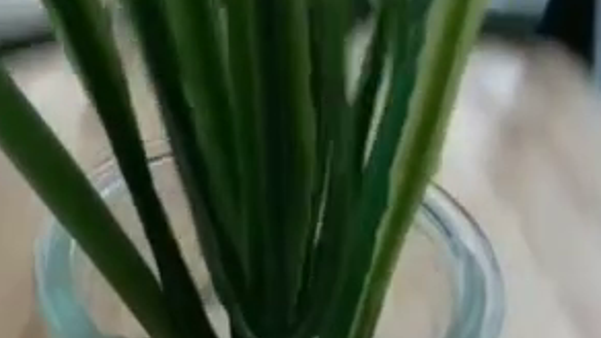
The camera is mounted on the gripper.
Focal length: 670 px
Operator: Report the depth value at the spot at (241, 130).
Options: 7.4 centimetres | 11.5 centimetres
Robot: 7.4 centimetres
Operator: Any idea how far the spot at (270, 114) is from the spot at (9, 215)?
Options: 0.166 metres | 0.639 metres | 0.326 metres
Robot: 0.326 metres
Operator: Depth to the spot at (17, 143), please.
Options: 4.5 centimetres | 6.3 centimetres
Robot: 6.3 centimetres
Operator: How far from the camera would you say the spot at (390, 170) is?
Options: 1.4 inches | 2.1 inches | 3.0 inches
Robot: 3.0 inches
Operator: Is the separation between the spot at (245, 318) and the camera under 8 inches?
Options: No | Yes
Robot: Yes
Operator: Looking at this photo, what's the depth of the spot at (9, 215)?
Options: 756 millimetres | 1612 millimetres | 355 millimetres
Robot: 355 millimetres
